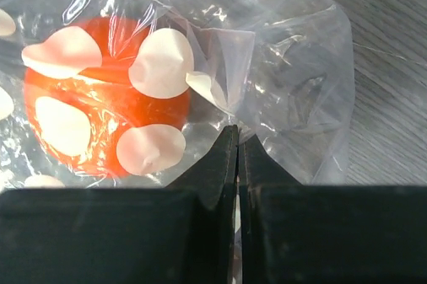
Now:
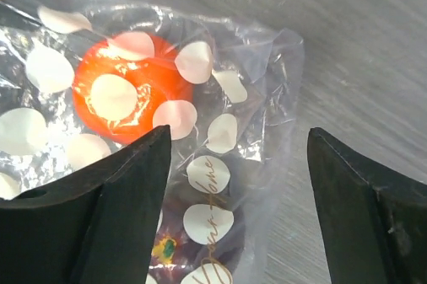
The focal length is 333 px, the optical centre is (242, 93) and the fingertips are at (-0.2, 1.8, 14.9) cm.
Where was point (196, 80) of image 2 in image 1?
[164, 95]
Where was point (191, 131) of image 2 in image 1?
[184, 157]
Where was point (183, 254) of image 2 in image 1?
out of view
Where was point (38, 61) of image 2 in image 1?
out of view
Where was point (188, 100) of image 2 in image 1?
[163, 122]
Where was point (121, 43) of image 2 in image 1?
[49, 50]
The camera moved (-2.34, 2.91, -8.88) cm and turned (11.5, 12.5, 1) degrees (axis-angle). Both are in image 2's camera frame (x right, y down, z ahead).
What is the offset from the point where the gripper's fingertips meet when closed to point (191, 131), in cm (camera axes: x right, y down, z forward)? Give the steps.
In image 1: (184, 157)
Lens distortion: small
With the camera's turn undone = (184, 157) rotated by (-11.5, -12.5, -1) degrees = (100, 239)
Parallax in y = 239 - 131 = 108 px
Pixels from centre = 239 - 93 = 146 px
Depth = (focal length * move down - pixels from centre * move ahead) / parallax = (333 * 2.91 - 146 * (-8.88)) / 108 = (969.03 - (-1296.48)) / 108 = 2265.51 / 108 = 21.0 cm
Right of the camera = (x - centre x) * depth / focal length = (191 - 242) * 21.0 / 333 = -3.2 cm
Down from the camera = (y - centre y) * depth / focal length = (131 - 93) * 21.0 / 333 = 2.4 cm
Offset = (right, down, depth) - fingertips = (-3.2, 2.4, 21.0) - (-0.2, 1.8, 14.9) = (-3.0, 0.6, 6.1) cm
Between the fingers? no
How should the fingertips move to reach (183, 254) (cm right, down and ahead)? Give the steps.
In image 1: out of view, so can't triangulate
Depth by eye ~ 20.7 cm
Right of the camera = (x - centre x) * depth / focal length = (183 - 242) * 20.7 / 333 = -3.7 cm
Down from the camera = (y - centre y) * depth / focal length = (254 - 93) * 20.7 / 333 = 10.0 cm
Offset = (right, down, depth) - fingertips = (-3.7, 10.0, 20.7) - (-0.2, 1.8, 14.9) = (-3.5, 8.2, 5.8) cm
Between the fingers? no
